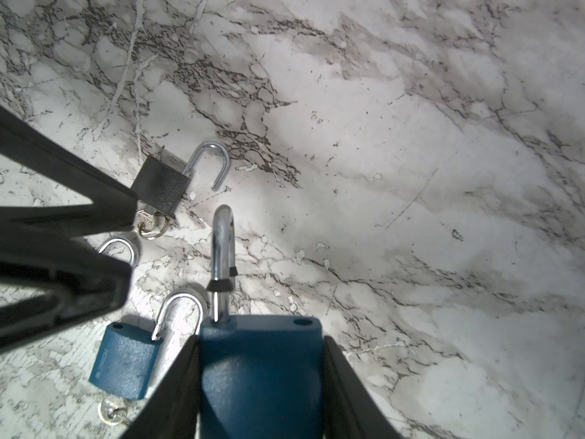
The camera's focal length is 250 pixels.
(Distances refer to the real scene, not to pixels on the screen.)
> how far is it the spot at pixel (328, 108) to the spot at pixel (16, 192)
About 23.8 cm
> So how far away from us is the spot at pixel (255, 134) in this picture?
About 17.3 cm
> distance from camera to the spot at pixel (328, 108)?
About 17.8 cm
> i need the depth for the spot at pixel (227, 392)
About 8.1 cm
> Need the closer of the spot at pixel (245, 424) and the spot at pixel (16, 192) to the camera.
The spot at pixel (245, 424)
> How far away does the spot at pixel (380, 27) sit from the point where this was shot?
About 18.4 cm
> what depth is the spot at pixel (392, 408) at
About 17.3 cm
